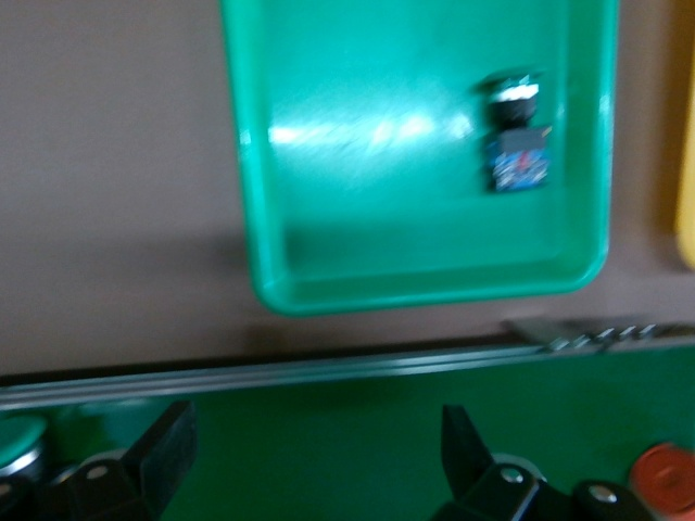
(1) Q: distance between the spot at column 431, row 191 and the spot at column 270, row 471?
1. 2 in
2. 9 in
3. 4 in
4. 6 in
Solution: 2.
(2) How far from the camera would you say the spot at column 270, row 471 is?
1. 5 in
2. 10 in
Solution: 2.
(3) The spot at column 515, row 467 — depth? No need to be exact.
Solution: 4 in
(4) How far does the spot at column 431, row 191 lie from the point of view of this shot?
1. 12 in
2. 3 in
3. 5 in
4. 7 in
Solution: 1.
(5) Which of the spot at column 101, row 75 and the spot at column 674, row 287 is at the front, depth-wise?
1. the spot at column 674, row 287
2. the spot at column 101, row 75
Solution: 2.
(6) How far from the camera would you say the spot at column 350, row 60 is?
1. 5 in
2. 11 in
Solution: 2.
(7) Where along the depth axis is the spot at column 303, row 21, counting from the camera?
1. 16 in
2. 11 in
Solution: 2.
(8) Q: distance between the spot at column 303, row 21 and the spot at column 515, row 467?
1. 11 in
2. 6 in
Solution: 1.
